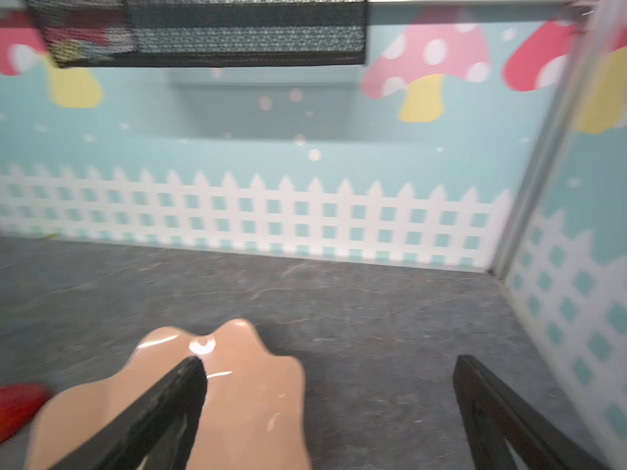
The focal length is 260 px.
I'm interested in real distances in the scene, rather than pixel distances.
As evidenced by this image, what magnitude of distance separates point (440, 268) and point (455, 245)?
0.211 ft

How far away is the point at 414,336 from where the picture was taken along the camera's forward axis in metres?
0.402

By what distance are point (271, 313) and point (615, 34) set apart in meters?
0.606

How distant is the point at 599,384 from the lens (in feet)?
1.090

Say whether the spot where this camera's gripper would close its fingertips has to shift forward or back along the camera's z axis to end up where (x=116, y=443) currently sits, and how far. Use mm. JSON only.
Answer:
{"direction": "back", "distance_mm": 33}

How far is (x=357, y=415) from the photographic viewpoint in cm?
31.5

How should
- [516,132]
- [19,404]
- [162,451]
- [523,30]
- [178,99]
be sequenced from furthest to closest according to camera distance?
[178,99] → [516,132] → [523,30] → [19,404] → [162,451]

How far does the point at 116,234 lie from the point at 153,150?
0.246 metres

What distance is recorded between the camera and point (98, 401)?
30.0 cm

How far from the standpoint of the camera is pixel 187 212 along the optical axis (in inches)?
24.00

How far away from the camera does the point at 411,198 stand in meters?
0.517

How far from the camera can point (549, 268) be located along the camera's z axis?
423 mm

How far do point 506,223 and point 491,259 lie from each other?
0.085m

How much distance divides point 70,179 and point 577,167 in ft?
3.165

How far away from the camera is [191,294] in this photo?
0.482 metres

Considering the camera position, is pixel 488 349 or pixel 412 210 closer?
pixel 488 349

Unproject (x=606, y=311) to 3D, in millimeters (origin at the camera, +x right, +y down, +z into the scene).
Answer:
(384, 94, 325)

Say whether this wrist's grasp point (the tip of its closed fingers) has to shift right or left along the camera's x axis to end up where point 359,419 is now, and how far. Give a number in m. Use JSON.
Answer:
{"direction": "right", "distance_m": 0.050}

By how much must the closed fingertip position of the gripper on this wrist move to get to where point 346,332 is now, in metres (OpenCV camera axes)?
(0.047, 0.093, 0.314)

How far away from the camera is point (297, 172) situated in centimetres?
52.8

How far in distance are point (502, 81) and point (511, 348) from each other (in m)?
0.391

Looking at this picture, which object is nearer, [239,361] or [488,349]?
[239,361]

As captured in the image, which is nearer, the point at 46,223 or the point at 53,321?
the point at 53,321

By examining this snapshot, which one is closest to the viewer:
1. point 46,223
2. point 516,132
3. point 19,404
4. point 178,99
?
point 19,404

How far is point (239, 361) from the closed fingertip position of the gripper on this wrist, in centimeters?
27.5

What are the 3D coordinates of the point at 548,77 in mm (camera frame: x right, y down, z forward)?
(374, -234, 385)

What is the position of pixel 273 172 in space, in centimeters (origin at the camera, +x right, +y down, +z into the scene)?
(-8.0, -11.9, 53.7)
